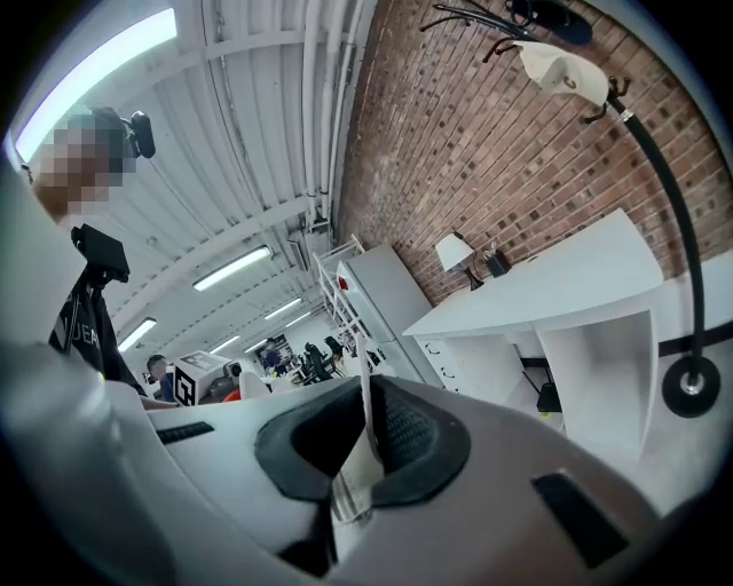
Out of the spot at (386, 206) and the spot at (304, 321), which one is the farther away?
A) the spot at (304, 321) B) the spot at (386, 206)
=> A
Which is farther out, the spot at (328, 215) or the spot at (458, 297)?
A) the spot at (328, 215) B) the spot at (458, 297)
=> A
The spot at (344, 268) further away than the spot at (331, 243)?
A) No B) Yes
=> A
